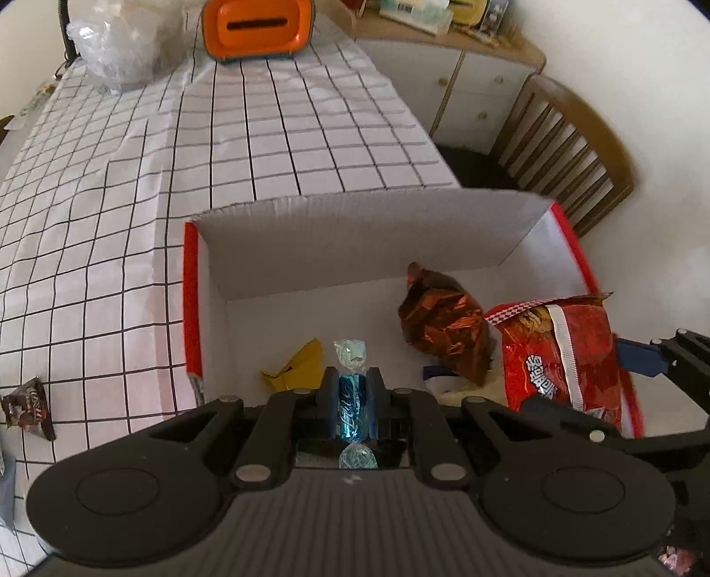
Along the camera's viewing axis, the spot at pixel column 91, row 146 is 0.336 m out.
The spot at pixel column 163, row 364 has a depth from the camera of 0.238 m.
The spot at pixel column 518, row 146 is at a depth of 0.856 m.
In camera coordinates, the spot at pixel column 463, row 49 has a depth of 0.614 m.
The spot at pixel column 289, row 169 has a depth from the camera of 0.348 m.
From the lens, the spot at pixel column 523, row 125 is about 0.806 m away.
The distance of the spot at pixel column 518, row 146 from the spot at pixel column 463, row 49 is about 0.370 m.
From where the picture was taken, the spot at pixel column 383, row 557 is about 0.039 m away.
